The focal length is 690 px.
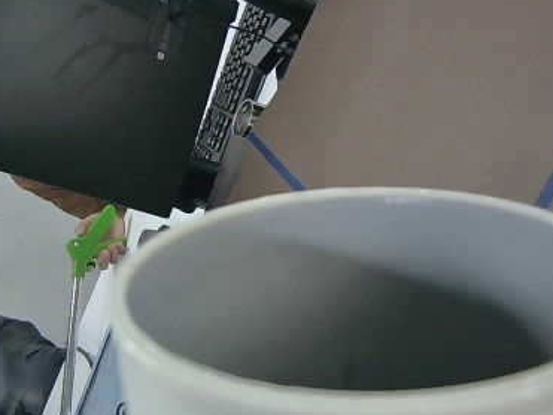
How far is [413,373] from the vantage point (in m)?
0.15

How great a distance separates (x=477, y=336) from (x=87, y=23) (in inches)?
27.51

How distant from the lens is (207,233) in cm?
13.7

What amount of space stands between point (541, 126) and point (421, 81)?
0.445ft

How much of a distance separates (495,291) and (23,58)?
685 mm

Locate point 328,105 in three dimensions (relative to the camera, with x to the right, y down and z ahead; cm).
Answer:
(4.8, -9.5, 63.3)

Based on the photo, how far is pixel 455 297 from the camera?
0.476 feet

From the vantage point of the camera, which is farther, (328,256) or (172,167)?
(172,167)

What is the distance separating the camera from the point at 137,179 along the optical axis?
2.627 feet

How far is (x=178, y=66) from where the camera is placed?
31.98 inches

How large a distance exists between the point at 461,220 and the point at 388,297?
2.4 cm

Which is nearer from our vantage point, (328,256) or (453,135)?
(328,256)

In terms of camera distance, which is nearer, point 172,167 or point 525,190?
point 525,190

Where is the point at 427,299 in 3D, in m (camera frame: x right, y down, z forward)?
(0.032, 0.020, 0.147)

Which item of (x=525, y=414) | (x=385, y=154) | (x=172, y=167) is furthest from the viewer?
(x=172, y=167)

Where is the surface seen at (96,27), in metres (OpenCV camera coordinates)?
(-0.197, -0.197, 0.762)

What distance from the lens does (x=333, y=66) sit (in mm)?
647

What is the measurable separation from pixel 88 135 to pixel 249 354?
2.165 feet

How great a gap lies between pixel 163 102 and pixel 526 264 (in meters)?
0.71

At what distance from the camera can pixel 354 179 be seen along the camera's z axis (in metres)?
0.56

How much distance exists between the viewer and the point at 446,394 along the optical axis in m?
0.08

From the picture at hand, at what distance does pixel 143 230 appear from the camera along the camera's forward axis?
1229 millimetres

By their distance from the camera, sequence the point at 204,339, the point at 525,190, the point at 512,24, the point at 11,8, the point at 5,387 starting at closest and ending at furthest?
the point at 204,339 < the point at 525,190 < the point at 512,24 < the point at 11,8 < the point at 5,387
